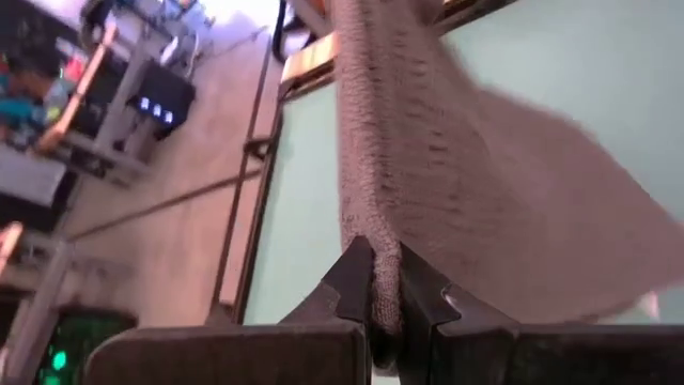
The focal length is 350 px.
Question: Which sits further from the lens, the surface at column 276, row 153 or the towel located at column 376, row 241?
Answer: the surface at column 276, row 153

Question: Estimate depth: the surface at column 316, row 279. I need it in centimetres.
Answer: 57.8cm

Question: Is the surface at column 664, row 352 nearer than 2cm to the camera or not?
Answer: no

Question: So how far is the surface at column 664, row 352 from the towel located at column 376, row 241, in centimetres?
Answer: 6.9cm

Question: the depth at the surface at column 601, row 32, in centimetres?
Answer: 46.8cm

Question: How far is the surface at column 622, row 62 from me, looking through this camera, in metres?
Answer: 0.436m

